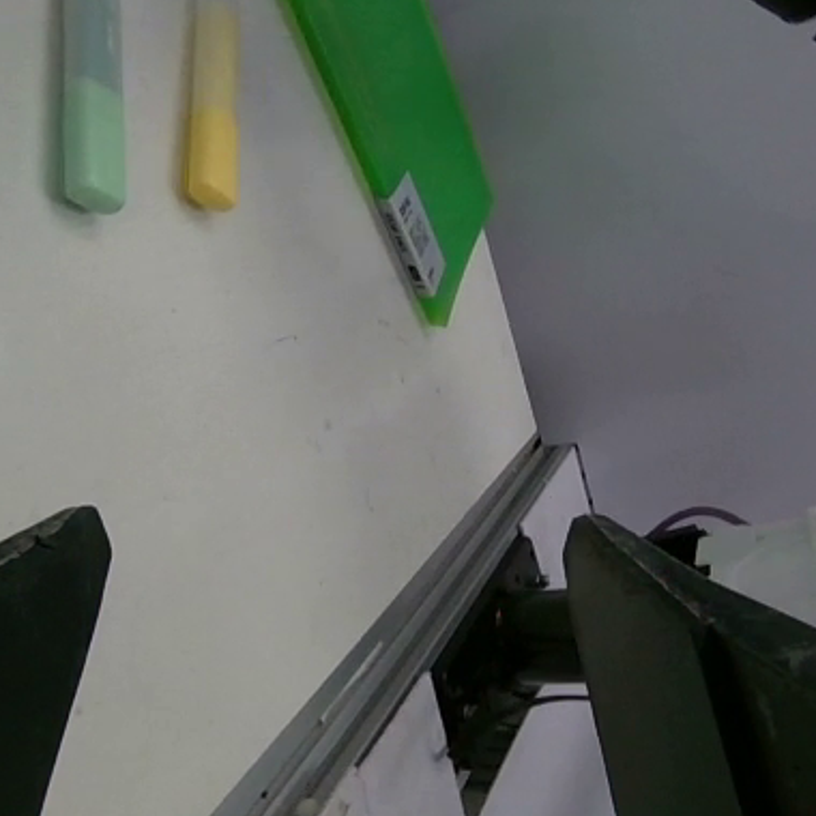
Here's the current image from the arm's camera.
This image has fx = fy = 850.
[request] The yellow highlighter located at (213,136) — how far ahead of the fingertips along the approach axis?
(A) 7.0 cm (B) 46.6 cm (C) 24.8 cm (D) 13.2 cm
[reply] C
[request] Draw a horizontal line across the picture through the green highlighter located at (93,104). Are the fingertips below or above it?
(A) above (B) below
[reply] B
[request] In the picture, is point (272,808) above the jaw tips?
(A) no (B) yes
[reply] A
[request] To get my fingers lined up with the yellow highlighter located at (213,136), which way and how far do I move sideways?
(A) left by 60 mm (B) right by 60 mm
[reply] A
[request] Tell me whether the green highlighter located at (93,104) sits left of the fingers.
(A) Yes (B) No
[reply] A
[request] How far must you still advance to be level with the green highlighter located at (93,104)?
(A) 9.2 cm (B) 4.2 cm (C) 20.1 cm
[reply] C
